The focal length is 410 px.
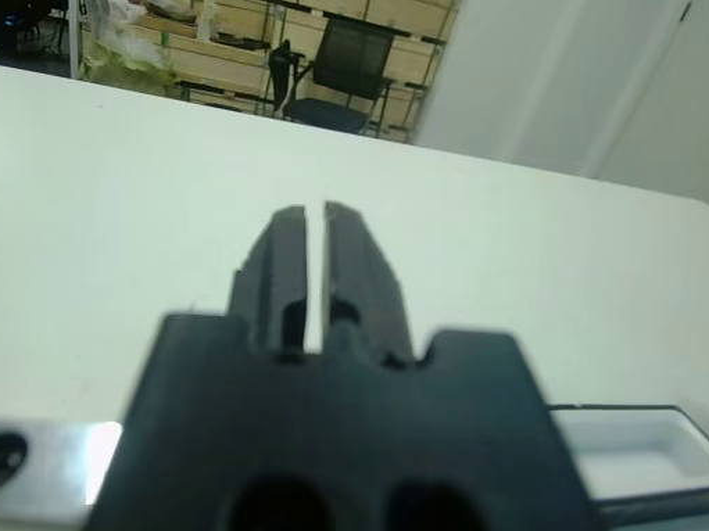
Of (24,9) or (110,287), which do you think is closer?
(110,287)

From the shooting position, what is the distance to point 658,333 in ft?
1.161

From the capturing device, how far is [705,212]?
806mm

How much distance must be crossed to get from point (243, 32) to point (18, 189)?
8.885 feet

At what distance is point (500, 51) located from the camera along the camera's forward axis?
250.3 centimetres

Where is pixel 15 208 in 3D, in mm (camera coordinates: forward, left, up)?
(261, 236, 39)

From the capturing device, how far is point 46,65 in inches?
101.53

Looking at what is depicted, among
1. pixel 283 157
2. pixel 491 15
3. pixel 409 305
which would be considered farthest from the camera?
pixel 491 15

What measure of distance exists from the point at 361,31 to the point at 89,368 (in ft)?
8.170

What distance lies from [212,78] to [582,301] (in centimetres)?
253.5

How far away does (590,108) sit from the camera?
2.713 meters

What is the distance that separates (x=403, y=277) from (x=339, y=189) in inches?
6.50

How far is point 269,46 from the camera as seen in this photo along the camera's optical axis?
8.145 feet

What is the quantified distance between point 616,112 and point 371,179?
2.916 meters

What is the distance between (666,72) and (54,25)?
421.2cm

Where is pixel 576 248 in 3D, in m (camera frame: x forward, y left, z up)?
(0.471, -0.239, 0.019)

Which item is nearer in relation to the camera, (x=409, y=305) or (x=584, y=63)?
(x=409, y=305)

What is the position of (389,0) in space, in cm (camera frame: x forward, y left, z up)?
(244.9, -21.1, 161.2)

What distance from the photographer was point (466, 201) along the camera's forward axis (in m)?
0.516

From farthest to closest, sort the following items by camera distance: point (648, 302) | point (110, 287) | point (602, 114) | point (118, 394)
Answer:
point (602, 114) > point (648, 302) > point (110, 287) > point (118, 394)

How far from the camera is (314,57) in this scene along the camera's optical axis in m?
2.483

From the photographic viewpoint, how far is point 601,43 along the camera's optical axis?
2.524 metres

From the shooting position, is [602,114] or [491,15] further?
[602,114]
